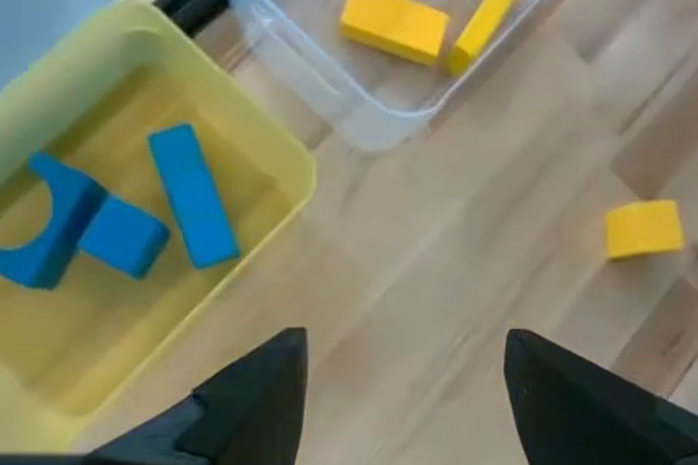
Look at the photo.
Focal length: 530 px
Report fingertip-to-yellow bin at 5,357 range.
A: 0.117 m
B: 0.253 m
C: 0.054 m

B

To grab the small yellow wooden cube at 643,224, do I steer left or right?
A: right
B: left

A

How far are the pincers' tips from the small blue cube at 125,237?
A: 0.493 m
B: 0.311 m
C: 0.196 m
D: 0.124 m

C

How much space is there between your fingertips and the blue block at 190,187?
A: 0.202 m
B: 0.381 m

A

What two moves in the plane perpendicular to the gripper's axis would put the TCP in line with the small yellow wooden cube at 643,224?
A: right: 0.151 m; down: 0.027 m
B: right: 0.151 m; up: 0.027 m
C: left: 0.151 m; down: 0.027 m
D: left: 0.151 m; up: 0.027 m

A

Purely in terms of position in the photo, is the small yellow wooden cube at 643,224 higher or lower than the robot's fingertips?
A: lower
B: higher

B

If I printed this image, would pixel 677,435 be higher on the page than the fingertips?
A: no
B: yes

A

